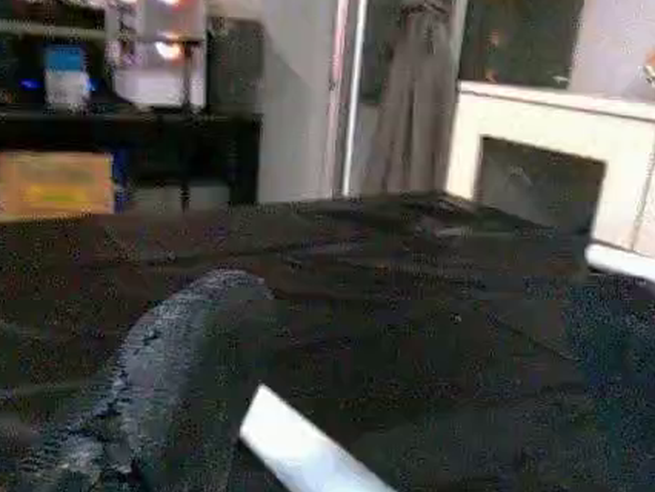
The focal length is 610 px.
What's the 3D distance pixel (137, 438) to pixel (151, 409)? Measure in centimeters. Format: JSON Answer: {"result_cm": 0.4}
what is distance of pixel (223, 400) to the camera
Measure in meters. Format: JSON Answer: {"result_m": 0.084}
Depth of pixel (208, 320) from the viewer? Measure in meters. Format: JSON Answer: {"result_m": 0.083}
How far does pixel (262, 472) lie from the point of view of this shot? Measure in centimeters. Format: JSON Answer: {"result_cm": 27.0}
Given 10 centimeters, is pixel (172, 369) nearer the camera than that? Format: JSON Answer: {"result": true}
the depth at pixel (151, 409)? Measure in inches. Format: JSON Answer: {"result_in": 2.7}
